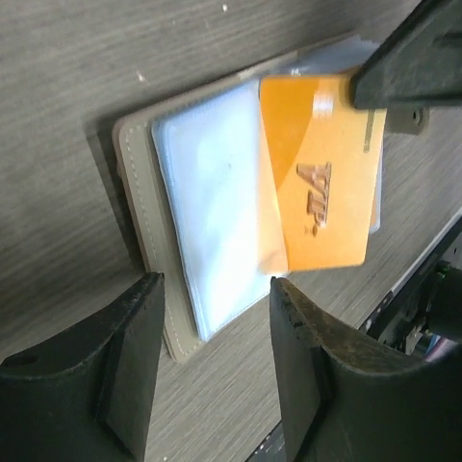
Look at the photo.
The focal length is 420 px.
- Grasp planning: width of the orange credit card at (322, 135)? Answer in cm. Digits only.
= 4.6
